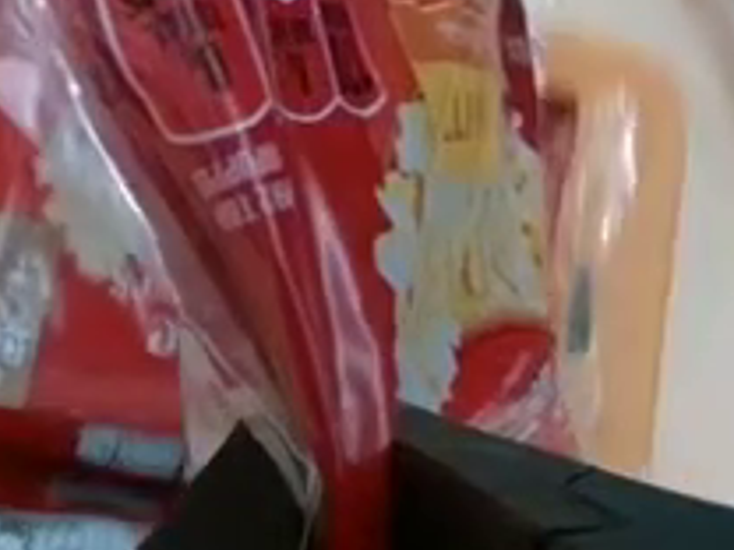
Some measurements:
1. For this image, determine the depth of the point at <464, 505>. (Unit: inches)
Estimated at 3.0 in.
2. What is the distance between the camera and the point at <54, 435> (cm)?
23.3 cm from the camera.
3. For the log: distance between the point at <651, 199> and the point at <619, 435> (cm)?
Looks like 7.0 cm.
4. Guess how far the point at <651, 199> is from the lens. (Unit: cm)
Maybe 35.0 cm.
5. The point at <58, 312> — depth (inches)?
Roughly 9.3 in.
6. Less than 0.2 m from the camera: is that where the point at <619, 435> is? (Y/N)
N
